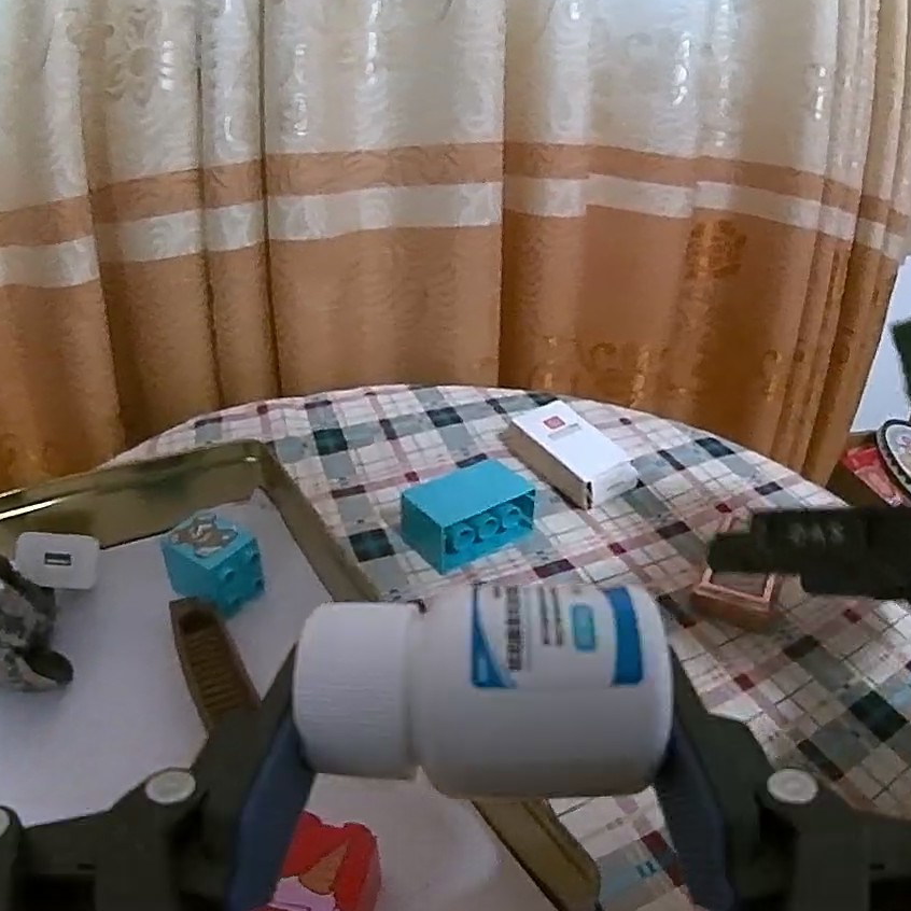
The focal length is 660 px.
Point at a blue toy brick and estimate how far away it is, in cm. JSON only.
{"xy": [466, 512], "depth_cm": 33.2}
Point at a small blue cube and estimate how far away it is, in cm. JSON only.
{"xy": [209, 556], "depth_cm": 27.5}
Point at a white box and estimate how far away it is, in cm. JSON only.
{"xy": [550, 439], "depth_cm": 40.2}
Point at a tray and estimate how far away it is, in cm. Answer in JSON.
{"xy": [131, 502], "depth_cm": 32.2}
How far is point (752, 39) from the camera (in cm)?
57.4
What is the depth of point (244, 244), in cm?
44.5
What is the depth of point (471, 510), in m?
0.33
